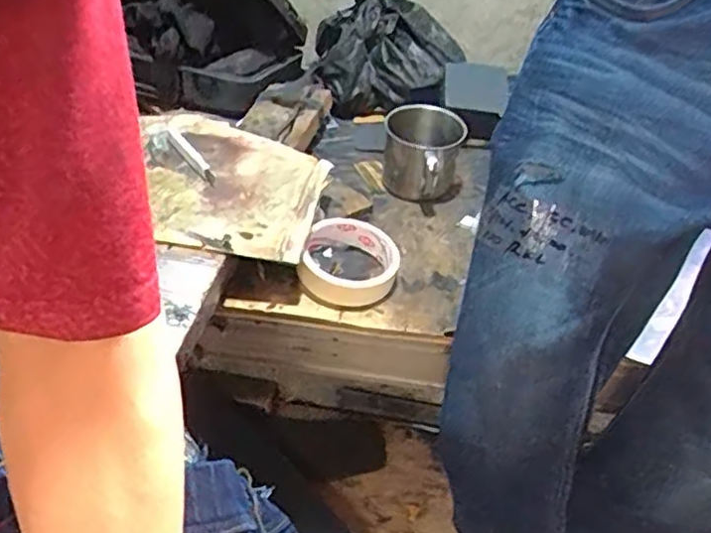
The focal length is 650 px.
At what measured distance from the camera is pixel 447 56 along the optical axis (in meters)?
0.84

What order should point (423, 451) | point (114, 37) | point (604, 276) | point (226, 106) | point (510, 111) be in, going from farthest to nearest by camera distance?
point (423, 451), point (226, 106), point (510, 111), point (604, 276), point (114, 37)

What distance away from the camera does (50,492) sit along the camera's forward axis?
0.29 meters

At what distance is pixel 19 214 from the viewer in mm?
246

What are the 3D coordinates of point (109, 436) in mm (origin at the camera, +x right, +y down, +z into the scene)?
(-108, 75, 288)

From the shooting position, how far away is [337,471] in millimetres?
1433

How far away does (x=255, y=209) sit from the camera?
0.59 m

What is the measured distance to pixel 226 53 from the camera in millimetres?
787

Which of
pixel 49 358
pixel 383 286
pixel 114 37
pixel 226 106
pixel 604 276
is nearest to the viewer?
pixel 114 37

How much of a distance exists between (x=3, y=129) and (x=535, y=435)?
45.2cm

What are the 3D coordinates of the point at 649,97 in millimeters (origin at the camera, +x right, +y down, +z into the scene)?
(201, -115, 449)

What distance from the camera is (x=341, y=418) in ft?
4.80

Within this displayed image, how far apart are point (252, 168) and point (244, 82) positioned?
196mm

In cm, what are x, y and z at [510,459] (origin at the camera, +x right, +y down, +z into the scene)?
(13.5, 16.7, 57.2)

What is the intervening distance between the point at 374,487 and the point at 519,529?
74.1 centimetres

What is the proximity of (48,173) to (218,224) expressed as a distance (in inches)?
13.08

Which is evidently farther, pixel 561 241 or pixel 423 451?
pixel 423 451

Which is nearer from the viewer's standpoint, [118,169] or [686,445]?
[118,169]

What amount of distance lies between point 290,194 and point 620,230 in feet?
0.98

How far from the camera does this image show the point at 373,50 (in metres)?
0.82

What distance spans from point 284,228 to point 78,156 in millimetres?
337

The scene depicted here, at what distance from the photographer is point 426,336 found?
567 millimetres
